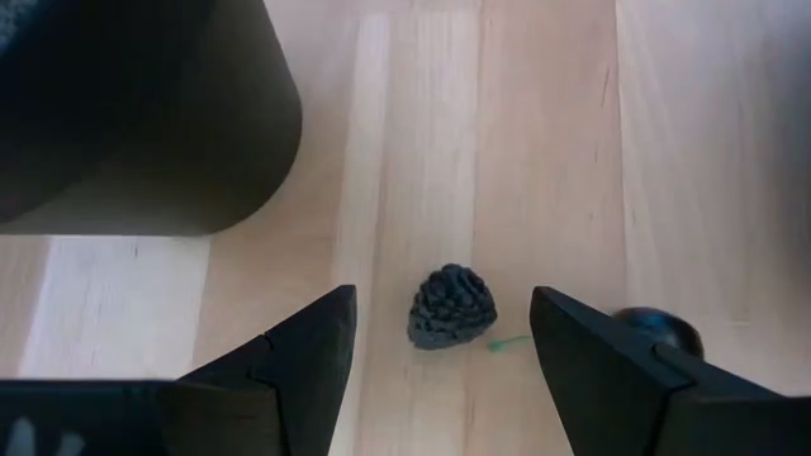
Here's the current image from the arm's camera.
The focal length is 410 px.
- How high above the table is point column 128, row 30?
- It's 8.8 cm up.
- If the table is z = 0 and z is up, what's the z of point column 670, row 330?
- It's 1.9 cm up.
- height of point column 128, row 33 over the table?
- Its height is 8.7 cm.
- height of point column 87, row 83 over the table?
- Its height is 8.7 cm.
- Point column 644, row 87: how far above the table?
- It's 0.0 cm up.
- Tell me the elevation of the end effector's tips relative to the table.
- The drop is 2.2 cm.
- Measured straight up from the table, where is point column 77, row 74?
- It's 8.9 cm up.
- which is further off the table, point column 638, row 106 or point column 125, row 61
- Point column 125, row 61 is higher.
